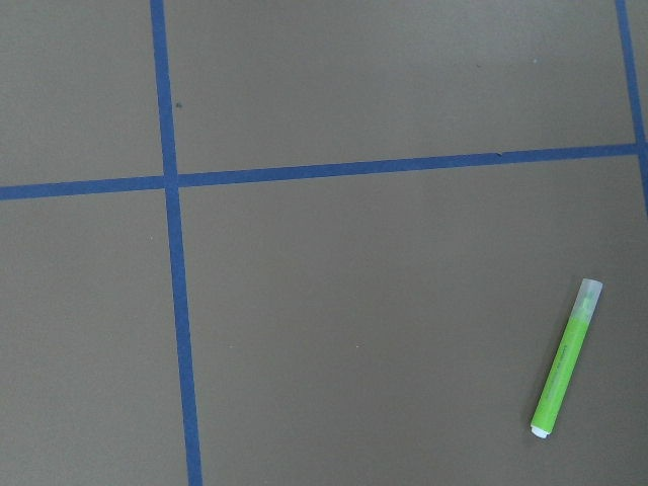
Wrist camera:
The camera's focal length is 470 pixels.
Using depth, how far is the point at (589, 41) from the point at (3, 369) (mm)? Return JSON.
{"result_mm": 547}

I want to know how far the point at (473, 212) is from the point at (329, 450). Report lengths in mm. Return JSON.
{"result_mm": 223}

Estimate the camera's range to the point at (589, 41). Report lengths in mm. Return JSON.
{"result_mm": 416}

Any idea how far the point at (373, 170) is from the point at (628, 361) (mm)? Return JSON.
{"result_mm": 272}

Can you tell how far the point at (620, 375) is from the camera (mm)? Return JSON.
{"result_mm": 397}

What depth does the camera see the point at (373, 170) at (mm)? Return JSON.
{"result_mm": 384}

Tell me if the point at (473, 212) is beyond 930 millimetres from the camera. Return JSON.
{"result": false}

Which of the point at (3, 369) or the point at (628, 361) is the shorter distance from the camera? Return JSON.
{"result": "point at (3, 369)"}

